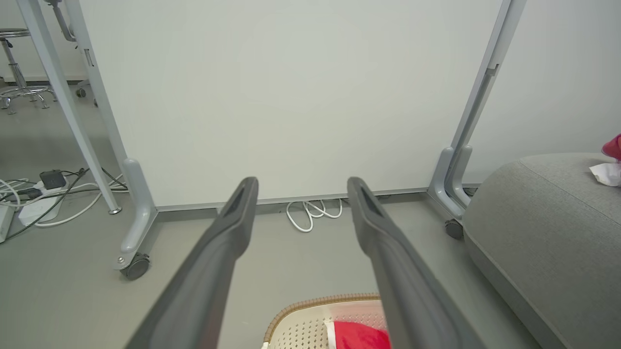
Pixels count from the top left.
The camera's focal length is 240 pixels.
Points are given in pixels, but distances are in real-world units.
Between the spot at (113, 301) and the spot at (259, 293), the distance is 33.9 cm.
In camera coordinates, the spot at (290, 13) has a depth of 51.1 cm.
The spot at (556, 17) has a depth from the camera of 61.3 cm.
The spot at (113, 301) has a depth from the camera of 53.3 cm.
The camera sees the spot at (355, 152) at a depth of 72.4 cm.
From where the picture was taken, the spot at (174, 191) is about 68.6 cm away.
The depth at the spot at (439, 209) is 87.9 cm.
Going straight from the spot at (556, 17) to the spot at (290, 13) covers 74.3 cm.
